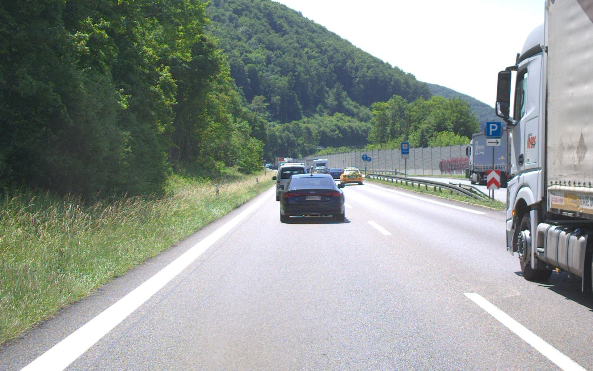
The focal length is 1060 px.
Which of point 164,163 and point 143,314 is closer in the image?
point 143,314

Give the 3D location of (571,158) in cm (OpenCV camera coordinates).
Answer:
(322, -27, 1232)

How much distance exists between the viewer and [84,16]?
1202 inches

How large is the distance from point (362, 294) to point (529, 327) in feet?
9.56

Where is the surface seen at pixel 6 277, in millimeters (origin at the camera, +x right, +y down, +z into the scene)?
(-3431, 1132, 12587)

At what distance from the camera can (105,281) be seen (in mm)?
13578

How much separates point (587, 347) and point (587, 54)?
3.70 meters

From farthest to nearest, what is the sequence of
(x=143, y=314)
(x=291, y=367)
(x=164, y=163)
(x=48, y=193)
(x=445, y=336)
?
1. (x=164, y=163)
2. (x=48, y=193)
3. (x=143, y=314)
4. (x=445, y=336)
5. (x=291, y=367)

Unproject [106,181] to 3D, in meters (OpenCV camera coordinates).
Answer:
(-5.76, -0.01, 32.34)

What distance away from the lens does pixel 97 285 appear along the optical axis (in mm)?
13173

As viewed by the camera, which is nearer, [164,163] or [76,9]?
[76,9]

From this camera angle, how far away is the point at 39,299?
34.7 feet

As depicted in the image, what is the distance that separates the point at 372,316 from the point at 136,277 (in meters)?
5.07

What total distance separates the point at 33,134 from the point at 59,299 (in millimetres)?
15415

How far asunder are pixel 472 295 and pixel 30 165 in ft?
52.8

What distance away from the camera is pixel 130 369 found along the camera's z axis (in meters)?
8.02

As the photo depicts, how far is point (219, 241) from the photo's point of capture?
2226cm

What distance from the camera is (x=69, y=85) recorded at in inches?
1051

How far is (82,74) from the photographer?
2657 cm

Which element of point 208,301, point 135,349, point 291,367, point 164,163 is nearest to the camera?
point 291,367

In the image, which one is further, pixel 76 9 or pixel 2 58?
pixel 76 9

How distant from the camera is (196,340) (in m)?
9.44

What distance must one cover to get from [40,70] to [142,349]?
18.4 metres
